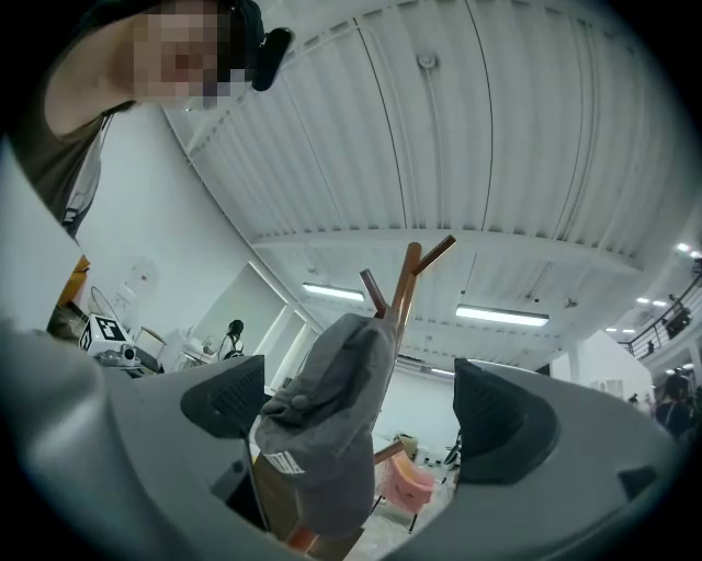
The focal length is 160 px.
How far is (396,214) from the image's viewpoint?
1547 mm

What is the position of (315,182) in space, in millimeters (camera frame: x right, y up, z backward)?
(-394, 1028, -1597)

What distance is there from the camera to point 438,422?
125.83 inches

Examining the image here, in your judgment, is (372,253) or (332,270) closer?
(372,253)

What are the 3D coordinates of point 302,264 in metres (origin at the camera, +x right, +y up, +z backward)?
(-0.922, 0.266, -2.964)

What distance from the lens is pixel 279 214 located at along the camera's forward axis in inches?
86.08

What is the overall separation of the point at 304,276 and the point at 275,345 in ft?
6.941

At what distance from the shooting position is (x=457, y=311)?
177.8 cm

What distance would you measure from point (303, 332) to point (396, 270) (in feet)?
11.817

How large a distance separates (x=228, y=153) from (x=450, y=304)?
3743 mm

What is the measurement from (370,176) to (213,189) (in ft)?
8.227

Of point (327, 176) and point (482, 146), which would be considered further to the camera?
point (327, 176)

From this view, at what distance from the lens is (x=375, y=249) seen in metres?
2.016

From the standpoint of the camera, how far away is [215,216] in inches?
89.04

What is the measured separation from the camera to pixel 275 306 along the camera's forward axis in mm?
3813

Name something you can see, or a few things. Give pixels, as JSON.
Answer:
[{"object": "cap", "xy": [330, 422]}]

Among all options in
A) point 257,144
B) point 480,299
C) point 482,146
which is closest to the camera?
point 482,146

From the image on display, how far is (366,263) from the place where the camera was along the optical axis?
2.276 metres
